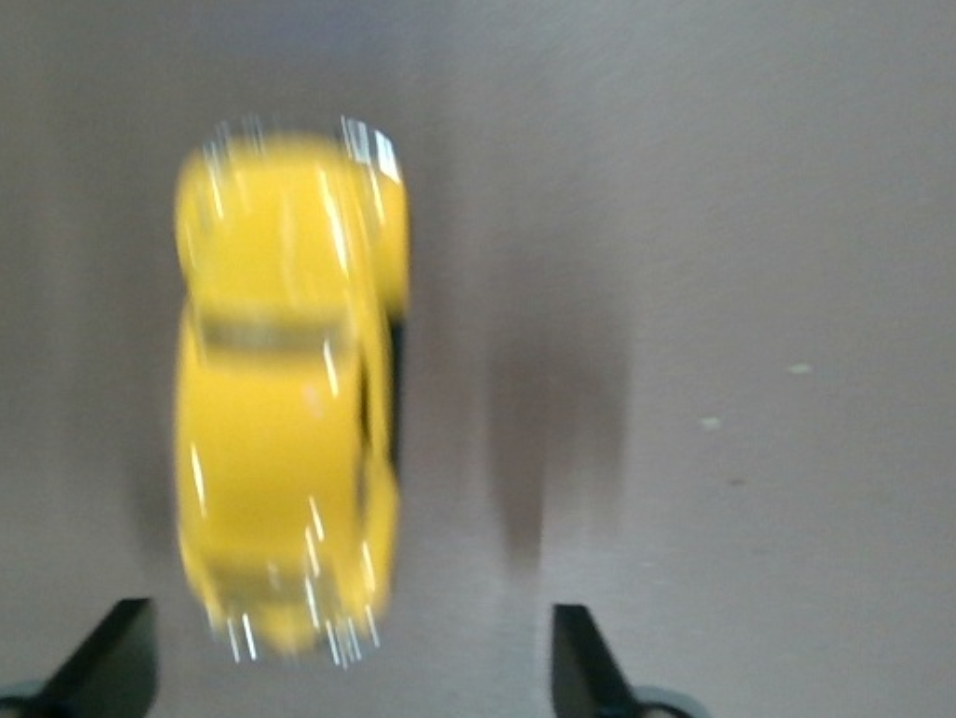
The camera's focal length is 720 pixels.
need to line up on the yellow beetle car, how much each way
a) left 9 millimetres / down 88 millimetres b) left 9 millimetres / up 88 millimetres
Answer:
b
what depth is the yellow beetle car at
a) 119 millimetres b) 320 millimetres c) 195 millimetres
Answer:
a
